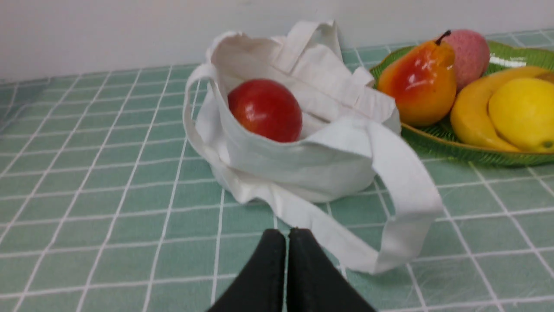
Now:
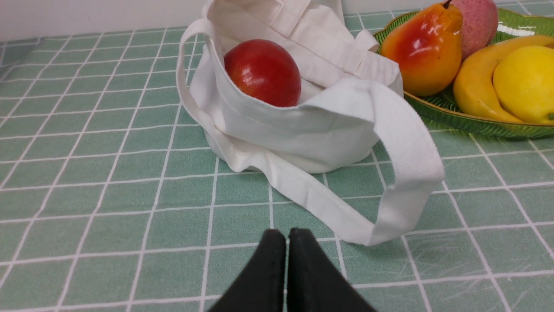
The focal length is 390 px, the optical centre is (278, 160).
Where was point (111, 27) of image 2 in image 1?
[119, 67]
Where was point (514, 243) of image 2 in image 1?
[517, 268]
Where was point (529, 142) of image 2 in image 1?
[527, 169]
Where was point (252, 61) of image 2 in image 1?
[254, 99]
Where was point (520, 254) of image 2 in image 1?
[523, 279]
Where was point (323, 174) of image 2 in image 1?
[327, 203]
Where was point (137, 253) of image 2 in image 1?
[145, 284]
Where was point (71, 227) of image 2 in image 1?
[81, 258]
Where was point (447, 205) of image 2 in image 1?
[450, 232]
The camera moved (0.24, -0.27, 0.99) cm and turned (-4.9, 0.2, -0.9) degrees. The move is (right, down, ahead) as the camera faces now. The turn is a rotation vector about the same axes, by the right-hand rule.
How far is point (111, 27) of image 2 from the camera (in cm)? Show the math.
Match in image 1: (119, 67)
Lens distortion: small
Corrected for the turn = (119, 67) rotated by (4.9, -0.2, 0.9) degrees = (115, 28)
Disparity in x = 115 - 111 = 4 px, too small to triangulate
Depth by eye ≈ 57.6 cm
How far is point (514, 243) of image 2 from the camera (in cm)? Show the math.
Match in image 1: (517, 268)
Lens distortion: small
Corrected for the turn = (517, 268) rotated by (4.9, -0.2, 0.9) degrees = (509, 236)
Disparity in y = 236 - 243 = -7 px, too small to triangulate
Depth by eye ≈ 28.0 cm
